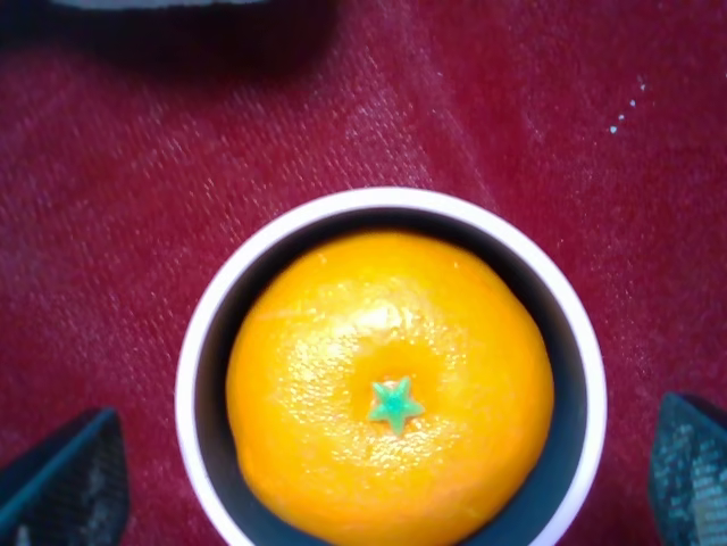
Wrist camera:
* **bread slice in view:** no
* **measured depth of pixel (159, 69):** 199 millimeters
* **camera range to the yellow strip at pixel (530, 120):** not in the image
* **estimated 3D distance, pixel (350, 269) to the cup at pixel (200, 342):** 35 millimeters
* **pixel (412, 397) vs pixel (97, 183) farther:** pixel (97, 183)
